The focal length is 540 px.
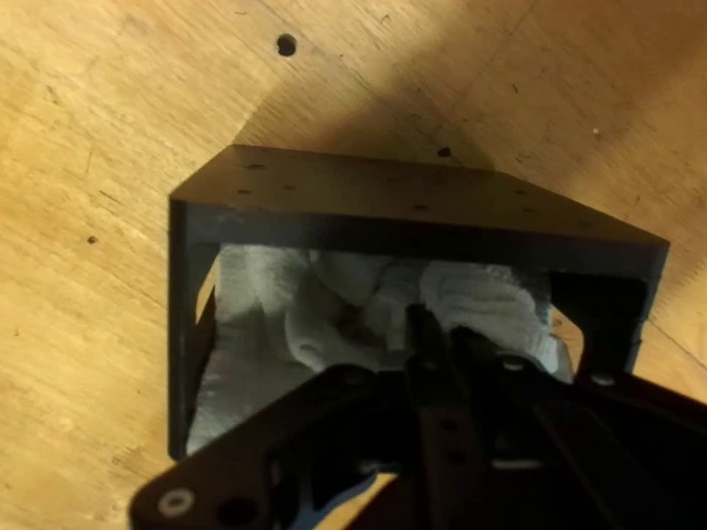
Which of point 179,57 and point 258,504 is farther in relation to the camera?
point 179,57

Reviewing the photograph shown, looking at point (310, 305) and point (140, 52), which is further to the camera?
point (140, 52)

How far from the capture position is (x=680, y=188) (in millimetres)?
285

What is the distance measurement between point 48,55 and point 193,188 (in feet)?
0.494

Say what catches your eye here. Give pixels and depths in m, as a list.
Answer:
- greyish-white towel [319, 331]: 0.184 m

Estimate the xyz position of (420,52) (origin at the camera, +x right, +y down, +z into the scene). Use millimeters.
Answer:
(31, -99, 253)

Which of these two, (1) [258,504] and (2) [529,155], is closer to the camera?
(1) [258,504]

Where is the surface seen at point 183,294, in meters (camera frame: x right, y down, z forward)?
(-0.044, 0.007, 0.137)

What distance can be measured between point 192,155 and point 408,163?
0.103 metres

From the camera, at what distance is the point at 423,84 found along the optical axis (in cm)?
25.7

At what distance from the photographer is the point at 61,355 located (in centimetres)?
28.1

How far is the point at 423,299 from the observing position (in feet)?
0.574

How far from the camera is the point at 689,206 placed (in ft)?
0.946

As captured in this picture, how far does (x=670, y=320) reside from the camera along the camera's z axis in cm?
30.9

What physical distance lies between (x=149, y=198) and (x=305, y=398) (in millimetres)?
184

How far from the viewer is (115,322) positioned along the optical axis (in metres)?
0.279

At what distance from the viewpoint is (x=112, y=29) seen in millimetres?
237

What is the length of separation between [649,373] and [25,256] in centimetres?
34.5
